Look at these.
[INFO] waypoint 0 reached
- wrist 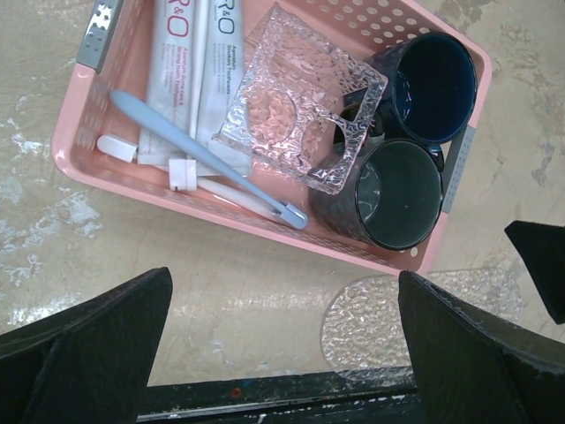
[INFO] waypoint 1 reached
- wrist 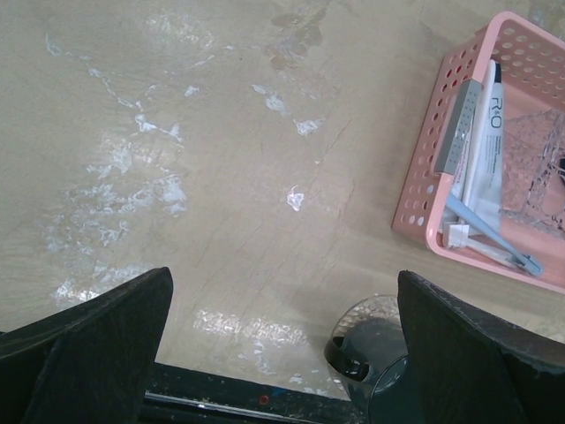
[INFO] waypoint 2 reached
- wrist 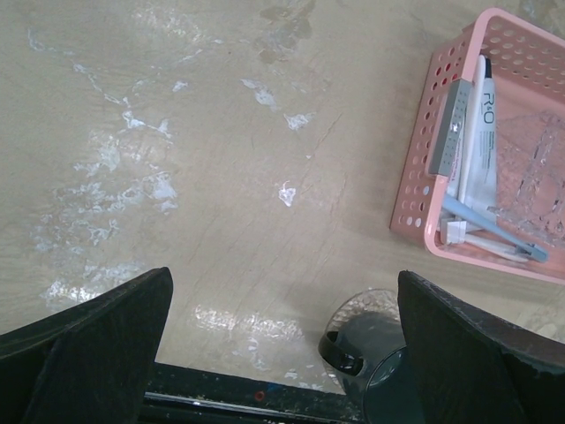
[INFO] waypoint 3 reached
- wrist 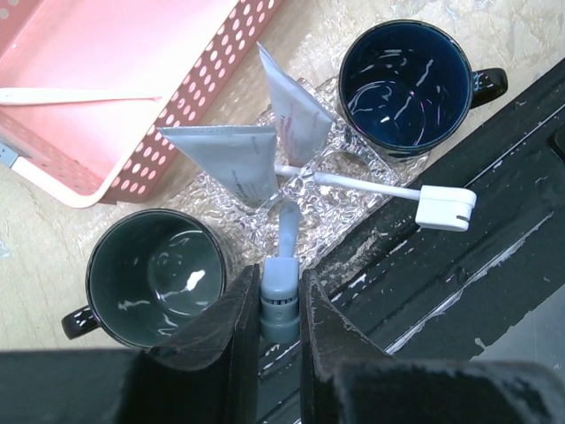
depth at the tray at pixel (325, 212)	25.0 cm.
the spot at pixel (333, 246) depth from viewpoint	25.4 cm.
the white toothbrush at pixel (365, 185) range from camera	24.0 cm.
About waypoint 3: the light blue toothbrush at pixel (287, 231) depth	14.6 cm.
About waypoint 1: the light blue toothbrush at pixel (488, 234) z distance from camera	38.0 cm.
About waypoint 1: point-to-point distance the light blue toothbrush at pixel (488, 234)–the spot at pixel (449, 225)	4.5 cm.
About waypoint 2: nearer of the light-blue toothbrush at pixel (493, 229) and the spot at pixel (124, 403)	The spot at pixel (124, 403).
